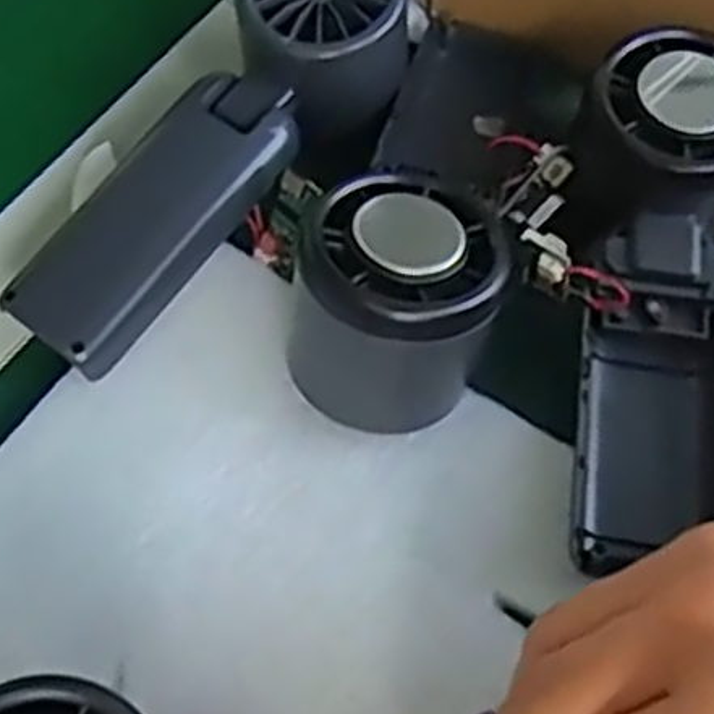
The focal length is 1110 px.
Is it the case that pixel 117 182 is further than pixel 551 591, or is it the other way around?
pixel 117 182

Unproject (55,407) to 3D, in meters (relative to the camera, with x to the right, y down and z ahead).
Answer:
(-0.089, 0.015, 0.324)

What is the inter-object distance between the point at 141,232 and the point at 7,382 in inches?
2.42

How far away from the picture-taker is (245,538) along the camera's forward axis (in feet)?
1.024

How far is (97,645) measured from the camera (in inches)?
11.59

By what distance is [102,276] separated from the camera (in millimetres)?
329

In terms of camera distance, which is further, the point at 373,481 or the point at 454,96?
the point at 454,96

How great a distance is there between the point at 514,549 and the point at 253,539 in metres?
0.072

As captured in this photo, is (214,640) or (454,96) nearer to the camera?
(214,640)

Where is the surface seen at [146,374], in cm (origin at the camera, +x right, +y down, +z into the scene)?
(-6.3, 0.5, 33.0)

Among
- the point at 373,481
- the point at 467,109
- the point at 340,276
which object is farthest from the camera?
the point at 467,109

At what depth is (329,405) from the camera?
0.322 metres

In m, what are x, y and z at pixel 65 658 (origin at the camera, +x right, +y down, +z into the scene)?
(-0.076, 0.079, 0.291)

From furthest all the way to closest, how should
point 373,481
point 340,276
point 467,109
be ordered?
point 467,109, point 373,481, point 340,276

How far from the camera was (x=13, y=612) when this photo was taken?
0.967ft

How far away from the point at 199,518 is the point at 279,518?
22mm

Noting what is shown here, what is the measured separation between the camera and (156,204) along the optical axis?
33.7cm

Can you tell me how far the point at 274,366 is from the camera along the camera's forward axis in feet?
1.093

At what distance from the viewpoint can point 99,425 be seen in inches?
12.70

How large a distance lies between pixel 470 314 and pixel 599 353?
6.3 cm

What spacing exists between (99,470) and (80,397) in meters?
0.024

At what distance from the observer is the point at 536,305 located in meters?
0.349

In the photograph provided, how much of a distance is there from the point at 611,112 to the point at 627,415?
3.50 inches
